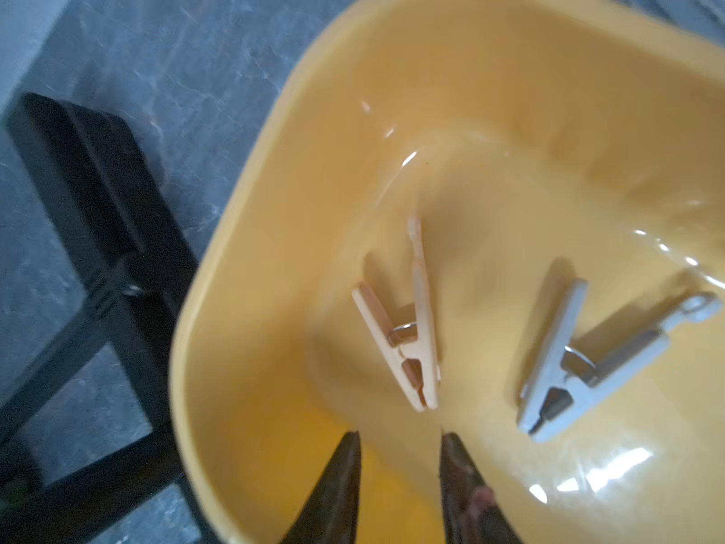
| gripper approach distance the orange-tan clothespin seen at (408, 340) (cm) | 4.5 |
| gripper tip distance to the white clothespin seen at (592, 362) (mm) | 80 |
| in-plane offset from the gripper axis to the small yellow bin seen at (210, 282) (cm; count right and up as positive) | [-6.6, 4.0] |
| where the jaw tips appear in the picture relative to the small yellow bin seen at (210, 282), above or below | below |
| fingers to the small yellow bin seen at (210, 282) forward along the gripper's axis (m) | 0.027 |
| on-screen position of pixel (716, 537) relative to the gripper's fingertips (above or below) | below |
